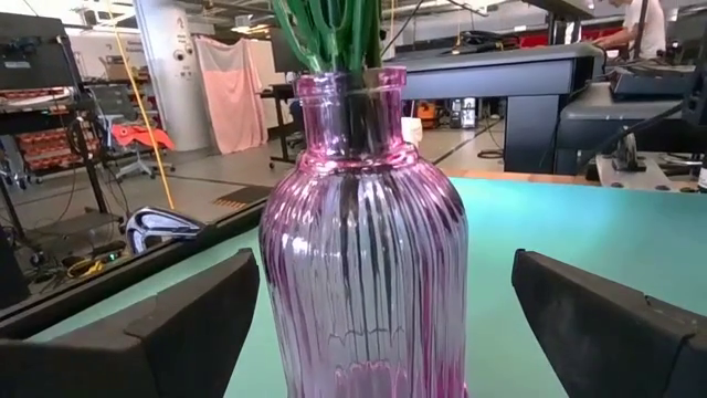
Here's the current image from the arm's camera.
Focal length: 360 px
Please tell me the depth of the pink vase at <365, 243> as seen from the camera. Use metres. 0.09 m
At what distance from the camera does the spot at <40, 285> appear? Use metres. 1.97 m
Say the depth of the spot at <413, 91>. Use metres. 0.63 m
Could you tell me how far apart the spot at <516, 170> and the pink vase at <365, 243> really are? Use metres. 0.57 m
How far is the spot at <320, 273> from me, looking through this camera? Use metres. 0.09 m
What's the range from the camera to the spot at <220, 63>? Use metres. 5.09 m
